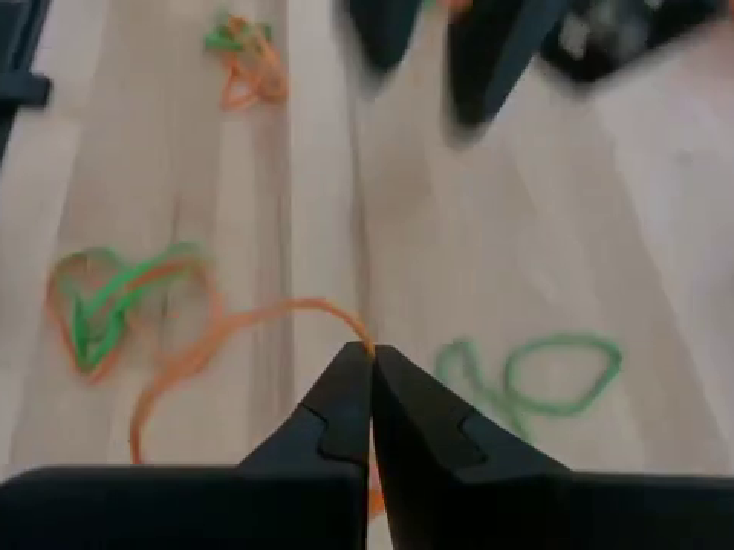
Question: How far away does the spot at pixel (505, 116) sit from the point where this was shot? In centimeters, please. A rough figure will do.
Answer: 38 cm

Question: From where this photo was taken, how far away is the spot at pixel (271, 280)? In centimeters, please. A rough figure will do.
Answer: 29 cm

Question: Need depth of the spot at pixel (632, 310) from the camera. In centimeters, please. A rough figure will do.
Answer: 32 cm

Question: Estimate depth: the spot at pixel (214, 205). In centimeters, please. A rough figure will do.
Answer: 30 cm

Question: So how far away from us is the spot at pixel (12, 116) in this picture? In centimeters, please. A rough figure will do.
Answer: 31 cm

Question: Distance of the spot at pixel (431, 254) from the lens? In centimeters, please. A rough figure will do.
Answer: 31 cm

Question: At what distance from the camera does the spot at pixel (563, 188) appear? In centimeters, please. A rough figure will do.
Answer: 35 cm

